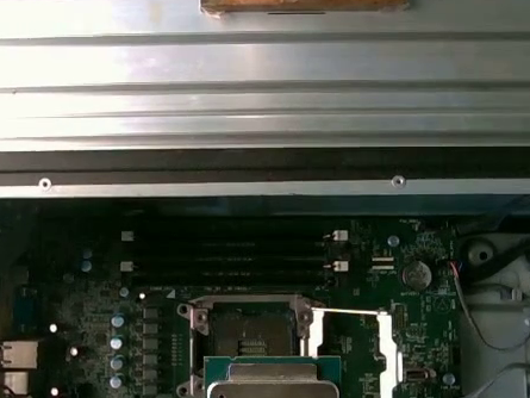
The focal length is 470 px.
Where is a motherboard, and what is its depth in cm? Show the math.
Position in the image: (128, 300)
Edges: (38, 343), (458, 347)
Size in pixels = √((458 - 38)² + (347 - 343)²) = 420 px
Real size ≈ 28.4 cm
Distance from the camera = focal length · real size / size in pixels = 470 · 28.4 / 420 = 31.8 cm
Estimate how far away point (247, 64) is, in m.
0.36
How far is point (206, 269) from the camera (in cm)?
32.8
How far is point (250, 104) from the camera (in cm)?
35.9
